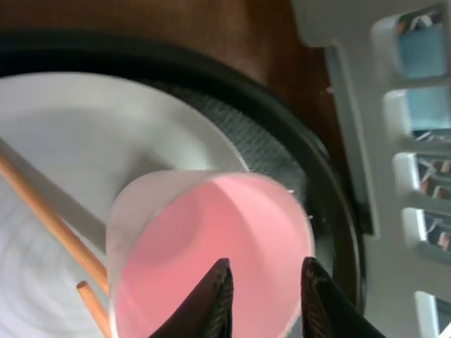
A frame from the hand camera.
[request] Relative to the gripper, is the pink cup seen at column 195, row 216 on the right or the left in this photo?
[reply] left
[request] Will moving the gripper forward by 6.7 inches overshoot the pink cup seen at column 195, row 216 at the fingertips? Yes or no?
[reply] yes
